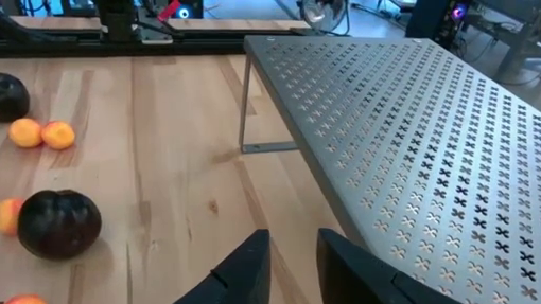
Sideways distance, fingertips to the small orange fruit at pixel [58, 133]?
left: 244 millimeters
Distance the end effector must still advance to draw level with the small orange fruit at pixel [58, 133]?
284 millimeters
